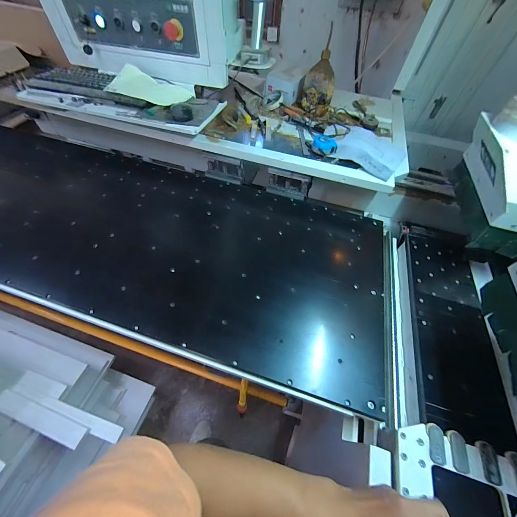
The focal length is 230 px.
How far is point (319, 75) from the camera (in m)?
0.827
